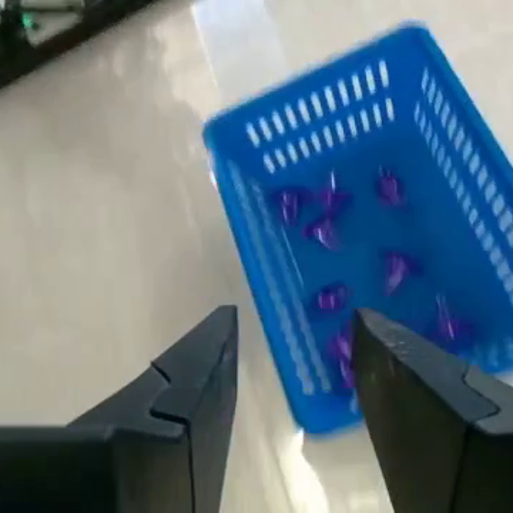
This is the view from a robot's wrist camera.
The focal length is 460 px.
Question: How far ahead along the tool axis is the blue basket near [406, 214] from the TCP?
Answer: Approx. 13.7cm.

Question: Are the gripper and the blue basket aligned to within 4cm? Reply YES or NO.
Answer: NO.

